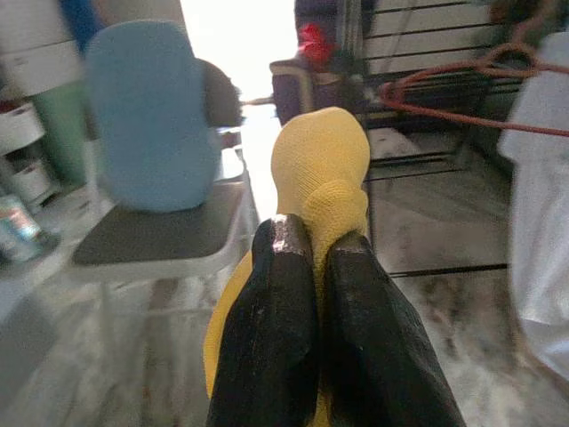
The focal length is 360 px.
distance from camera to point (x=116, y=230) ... 31.6 inches
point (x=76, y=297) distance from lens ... 46.0 inches
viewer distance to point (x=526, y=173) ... 28.1 inches
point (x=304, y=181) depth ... 3.7 inches
